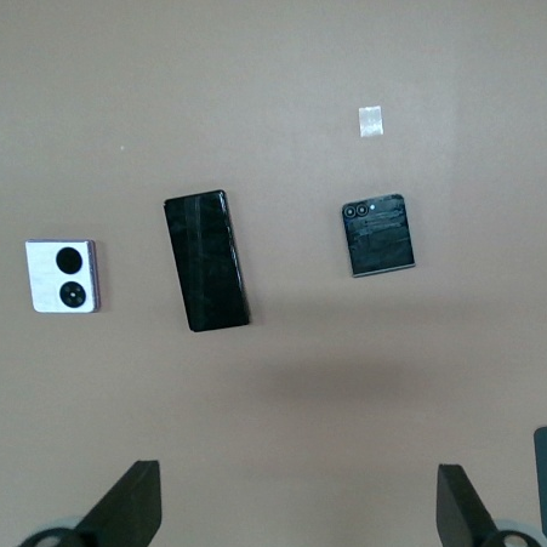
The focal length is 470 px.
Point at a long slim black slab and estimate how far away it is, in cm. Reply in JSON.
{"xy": [206, 260], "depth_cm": 53.8}
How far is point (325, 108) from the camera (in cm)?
50.7
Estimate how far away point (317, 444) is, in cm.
58.4
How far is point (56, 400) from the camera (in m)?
0.59
